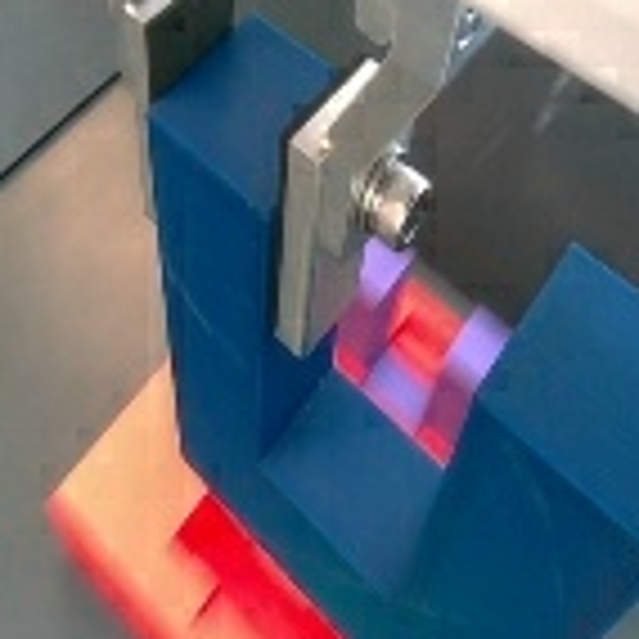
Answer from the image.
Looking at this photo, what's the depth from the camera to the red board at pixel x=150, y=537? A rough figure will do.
0.36 meters
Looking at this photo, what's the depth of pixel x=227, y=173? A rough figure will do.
0.12 meters
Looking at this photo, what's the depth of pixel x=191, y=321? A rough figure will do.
0.15 meters
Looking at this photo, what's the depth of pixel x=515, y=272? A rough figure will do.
0.52 meters
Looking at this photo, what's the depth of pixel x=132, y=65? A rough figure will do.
0.13 meters
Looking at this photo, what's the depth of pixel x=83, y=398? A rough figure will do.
0.46 meters
